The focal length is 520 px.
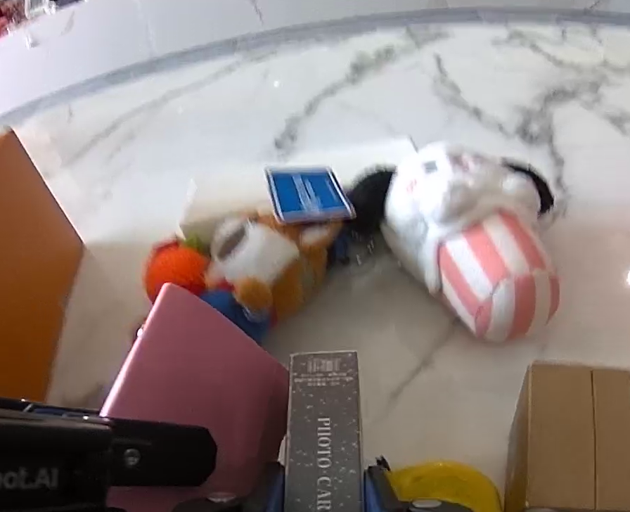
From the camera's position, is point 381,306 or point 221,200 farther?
point 221,200

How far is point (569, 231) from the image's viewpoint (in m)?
0.306

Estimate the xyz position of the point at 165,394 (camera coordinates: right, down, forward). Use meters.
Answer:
(-0.045, 0.040, 0.150)

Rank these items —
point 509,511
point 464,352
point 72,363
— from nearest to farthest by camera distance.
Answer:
point 509,511, point 464,352, point 72,363

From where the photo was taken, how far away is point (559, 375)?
7.04 inches

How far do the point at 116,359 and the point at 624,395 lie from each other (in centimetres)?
27.3

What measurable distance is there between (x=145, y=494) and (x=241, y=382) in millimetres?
50

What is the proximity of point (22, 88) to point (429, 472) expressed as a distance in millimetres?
2116

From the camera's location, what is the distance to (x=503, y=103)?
0.417m

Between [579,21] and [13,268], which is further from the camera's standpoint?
[579,21]

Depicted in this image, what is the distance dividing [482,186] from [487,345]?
0.270 feet

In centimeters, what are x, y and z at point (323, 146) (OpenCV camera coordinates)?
(0.7, -8.6, 41.0)

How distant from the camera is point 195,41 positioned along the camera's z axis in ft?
5.571

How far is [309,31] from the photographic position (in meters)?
1.623

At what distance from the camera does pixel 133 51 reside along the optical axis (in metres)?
1.709

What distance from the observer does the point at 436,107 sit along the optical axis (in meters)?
0.425

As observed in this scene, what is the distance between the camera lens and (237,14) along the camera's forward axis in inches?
64.09

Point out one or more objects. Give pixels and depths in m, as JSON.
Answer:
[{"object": "marble table", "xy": [475, 83], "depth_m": 0.445}]
